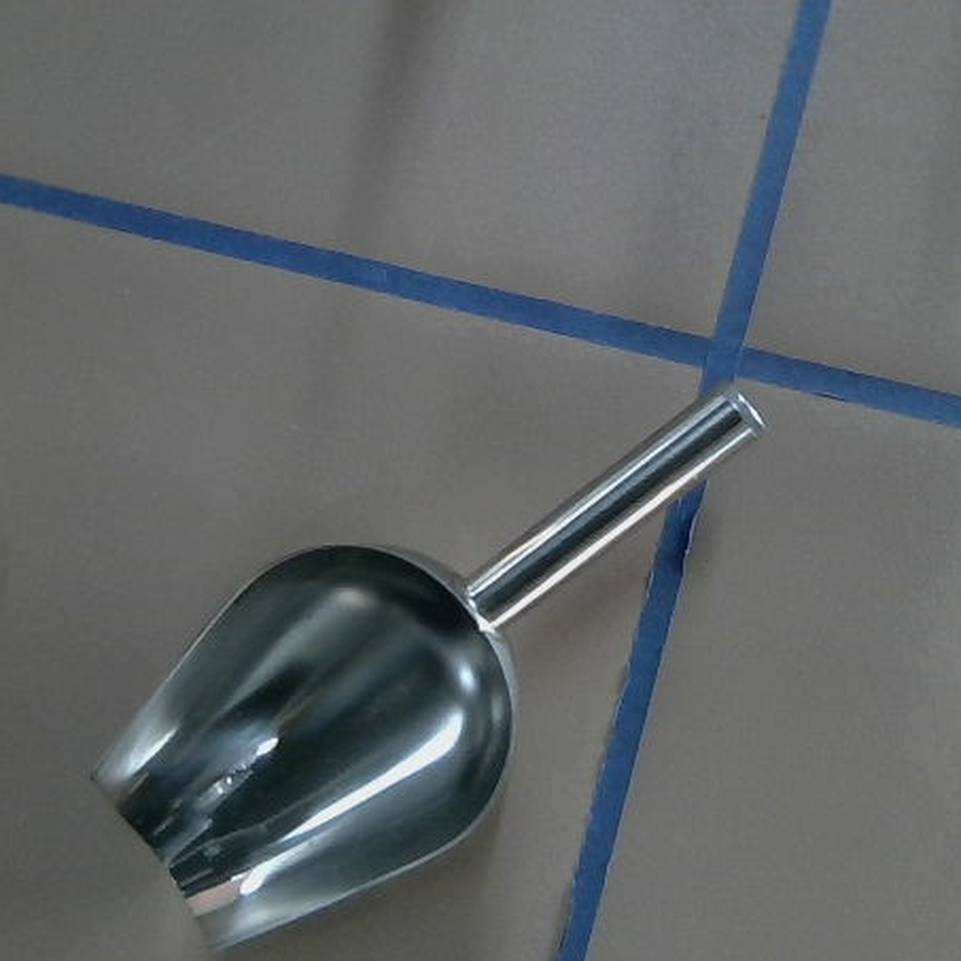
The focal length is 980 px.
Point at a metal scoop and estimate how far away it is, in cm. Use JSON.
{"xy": [323, 743], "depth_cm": 30.0}
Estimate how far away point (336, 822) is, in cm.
30.1
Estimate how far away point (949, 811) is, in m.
0.310
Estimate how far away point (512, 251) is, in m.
0.329
